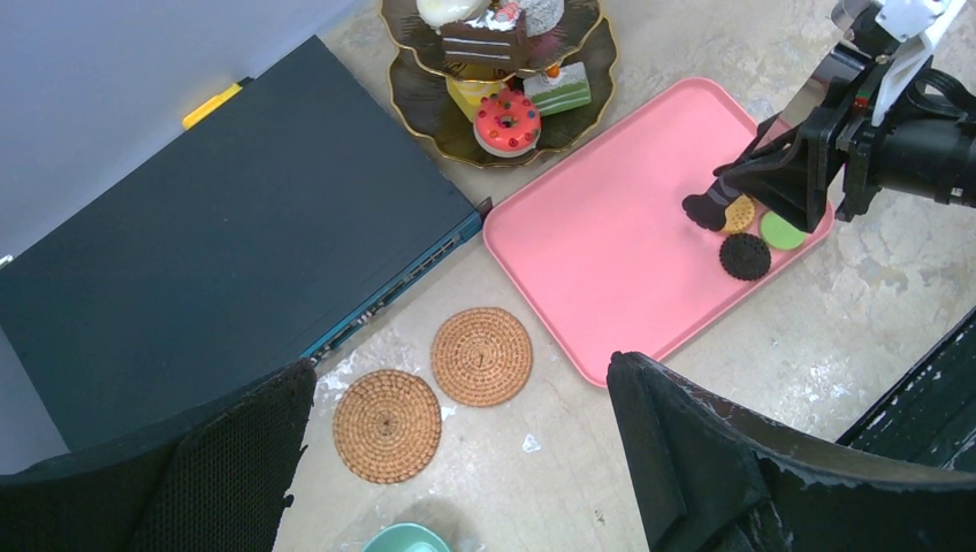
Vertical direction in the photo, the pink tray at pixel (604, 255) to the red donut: up.
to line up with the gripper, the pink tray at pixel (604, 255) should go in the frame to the left.
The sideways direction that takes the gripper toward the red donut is right.
